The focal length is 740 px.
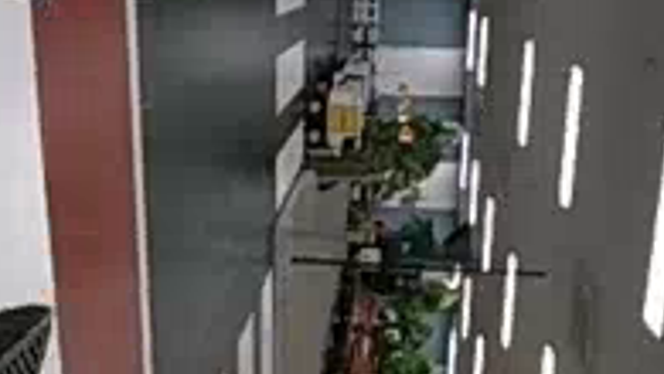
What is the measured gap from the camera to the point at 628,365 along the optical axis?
5043 millimetres

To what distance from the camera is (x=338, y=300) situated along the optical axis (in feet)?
36.430

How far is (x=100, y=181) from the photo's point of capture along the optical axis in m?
2.850

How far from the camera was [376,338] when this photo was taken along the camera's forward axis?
1065.2 centimetres

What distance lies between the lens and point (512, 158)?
9.053 meters

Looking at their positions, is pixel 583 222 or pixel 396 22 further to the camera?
pixel 396 22

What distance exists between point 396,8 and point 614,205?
695.4 cm

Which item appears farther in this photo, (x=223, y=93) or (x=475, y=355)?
(x=475, y=355)

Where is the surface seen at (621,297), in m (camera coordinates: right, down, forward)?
(2.033, 0.772, 5.211)

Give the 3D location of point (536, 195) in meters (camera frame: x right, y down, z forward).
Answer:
(2.130, 0.081, 7.702)

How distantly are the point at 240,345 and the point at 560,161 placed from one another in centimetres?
343.0

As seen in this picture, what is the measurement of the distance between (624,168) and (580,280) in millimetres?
1308

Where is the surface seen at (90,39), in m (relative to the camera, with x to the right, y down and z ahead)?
(-0.890, -0.548, 2.691)

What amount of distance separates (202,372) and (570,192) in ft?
12.324

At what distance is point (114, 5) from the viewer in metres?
2.888

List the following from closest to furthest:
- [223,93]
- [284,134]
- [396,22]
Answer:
1. [223,93]
2. [284,134]
3. [396,22]

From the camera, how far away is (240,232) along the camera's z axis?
17.662ft

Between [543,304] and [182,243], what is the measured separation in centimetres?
450.8

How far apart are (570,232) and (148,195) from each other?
4384 mm

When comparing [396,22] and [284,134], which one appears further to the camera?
[396,22]

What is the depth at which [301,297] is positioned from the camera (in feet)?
27.005

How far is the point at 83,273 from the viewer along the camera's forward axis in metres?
2.730

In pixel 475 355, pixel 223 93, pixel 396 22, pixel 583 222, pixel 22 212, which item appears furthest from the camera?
pixel 396 22
